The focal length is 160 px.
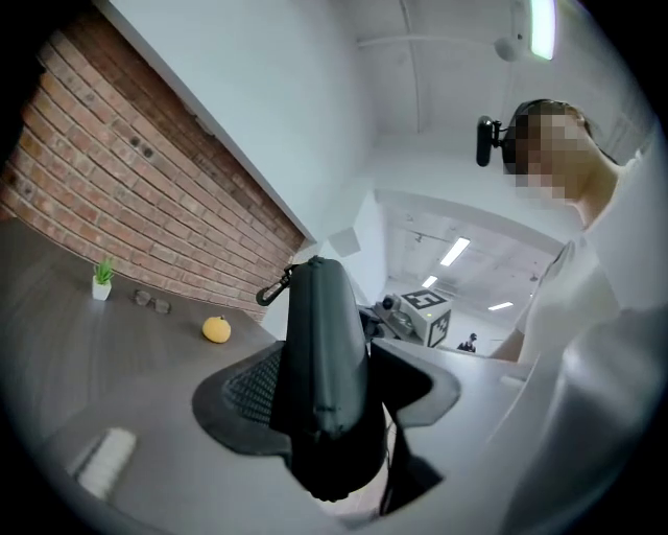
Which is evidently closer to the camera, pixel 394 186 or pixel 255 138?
pixel 255 138

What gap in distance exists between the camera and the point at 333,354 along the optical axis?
92 mm

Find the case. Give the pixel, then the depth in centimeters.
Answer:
(325, 346), 9.5 centimeters

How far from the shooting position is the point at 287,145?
2.236ft

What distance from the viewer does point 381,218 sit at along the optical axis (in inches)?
108.46

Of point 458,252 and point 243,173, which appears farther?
point 458,252

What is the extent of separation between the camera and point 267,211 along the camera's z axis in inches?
34.70

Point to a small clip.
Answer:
(275, 292)

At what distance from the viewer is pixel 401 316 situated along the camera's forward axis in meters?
0.202

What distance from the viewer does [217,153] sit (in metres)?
0.521

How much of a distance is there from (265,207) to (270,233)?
0.558 ft

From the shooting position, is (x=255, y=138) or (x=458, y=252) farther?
(x=458, y=252)

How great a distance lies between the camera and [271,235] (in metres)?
0.971

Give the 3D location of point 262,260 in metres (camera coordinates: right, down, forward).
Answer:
(-0.431, -0.026, 0.965)

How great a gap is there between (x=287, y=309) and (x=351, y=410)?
1082mm

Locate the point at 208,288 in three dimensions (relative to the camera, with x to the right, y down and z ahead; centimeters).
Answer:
(-62.4, 12.4, 68.9)

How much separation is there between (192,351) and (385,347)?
1.674ft

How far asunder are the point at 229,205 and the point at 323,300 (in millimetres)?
803

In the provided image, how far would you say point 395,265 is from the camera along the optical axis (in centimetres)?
554.5
